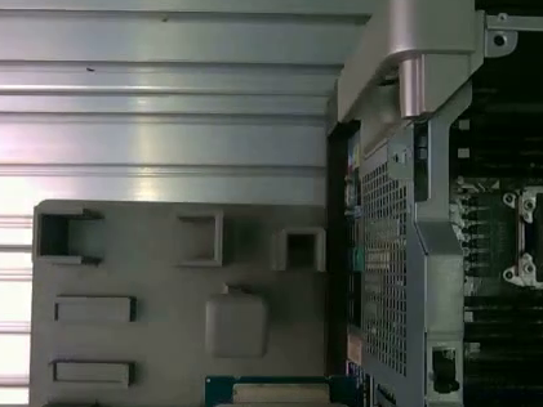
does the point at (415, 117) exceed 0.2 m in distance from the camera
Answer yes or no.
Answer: yes
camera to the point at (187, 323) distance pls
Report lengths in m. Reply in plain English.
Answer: The camera depth at the point at (187, 323) is 0.367 m.
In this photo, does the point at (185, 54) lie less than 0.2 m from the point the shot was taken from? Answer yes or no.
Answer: no
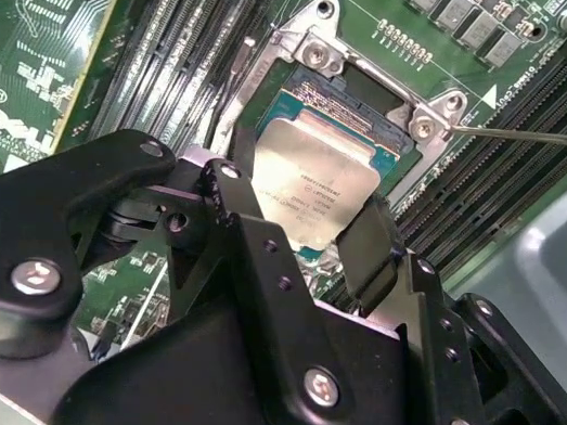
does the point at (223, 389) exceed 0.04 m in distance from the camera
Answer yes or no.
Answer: yes
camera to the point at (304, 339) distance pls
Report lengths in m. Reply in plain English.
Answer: The camera depth at the point at (304, 339) is 0.068 m.
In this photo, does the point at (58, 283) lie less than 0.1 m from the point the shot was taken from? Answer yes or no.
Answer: yes
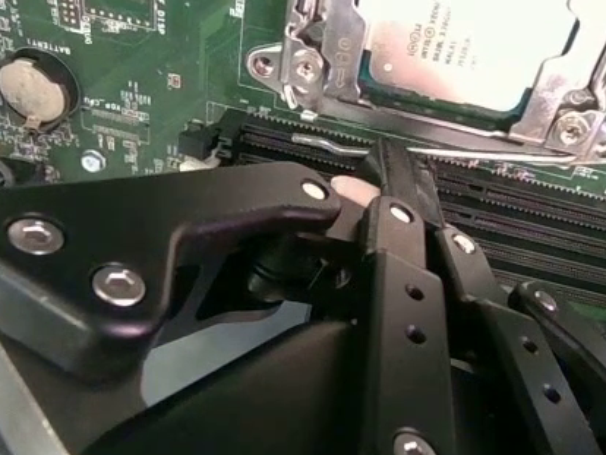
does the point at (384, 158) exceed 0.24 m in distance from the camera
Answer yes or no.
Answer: no
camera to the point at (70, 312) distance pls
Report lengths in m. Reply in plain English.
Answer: The camera depth at the point at (70, 312) is 0.067 m.
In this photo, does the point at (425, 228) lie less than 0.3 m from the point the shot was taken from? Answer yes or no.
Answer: yes
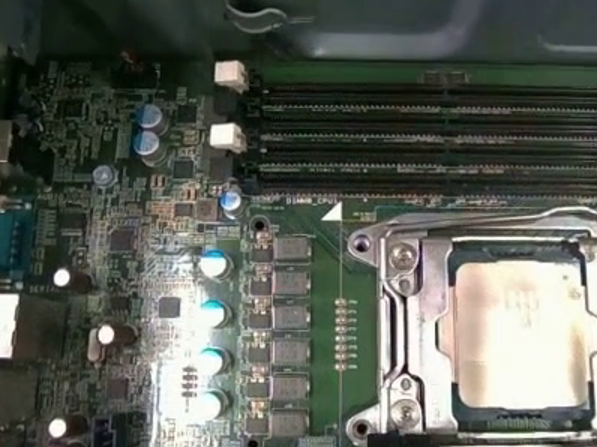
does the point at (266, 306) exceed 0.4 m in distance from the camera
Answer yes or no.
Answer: no
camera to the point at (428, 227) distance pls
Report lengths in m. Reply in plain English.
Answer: The camera depth at the point at (428, 227) is 0.184 m.
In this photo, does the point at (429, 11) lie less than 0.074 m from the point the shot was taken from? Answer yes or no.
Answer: no
